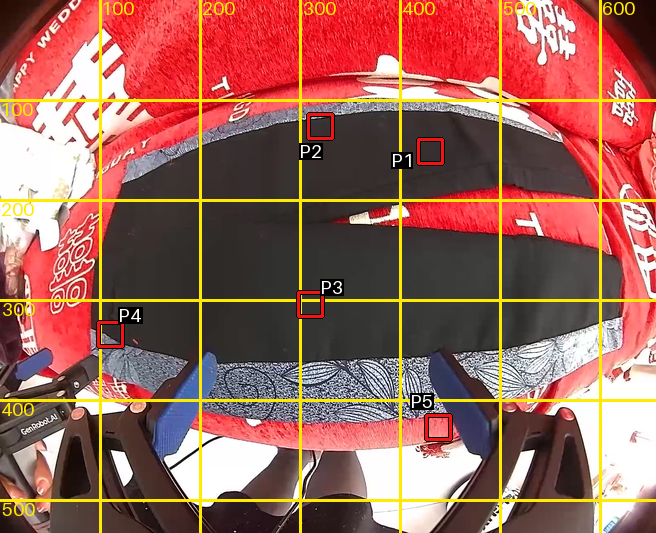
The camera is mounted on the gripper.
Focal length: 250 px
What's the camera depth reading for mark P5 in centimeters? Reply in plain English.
The photo places mark P5 at a depth of 19.9cm.

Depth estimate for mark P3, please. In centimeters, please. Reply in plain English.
From the lens, mark P3 is about 21.6cm away.

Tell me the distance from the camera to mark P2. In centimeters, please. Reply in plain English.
The depth of mark P2 is 27.4cm.

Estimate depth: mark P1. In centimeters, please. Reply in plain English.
Looking through the camera, mark P1 is about 24.4cm away.

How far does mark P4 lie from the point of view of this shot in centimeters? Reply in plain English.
The depth at mark P4 is 25.5cm.

